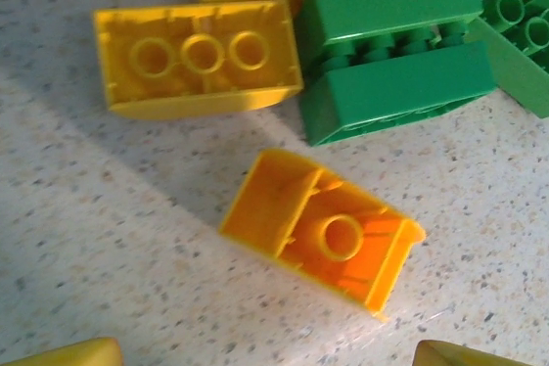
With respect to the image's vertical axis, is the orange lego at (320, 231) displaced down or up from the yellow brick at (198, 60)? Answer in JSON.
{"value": "down"}

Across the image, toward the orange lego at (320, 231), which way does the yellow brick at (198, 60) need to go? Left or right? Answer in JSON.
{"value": "right"}

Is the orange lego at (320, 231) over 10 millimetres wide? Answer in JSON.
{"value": true}

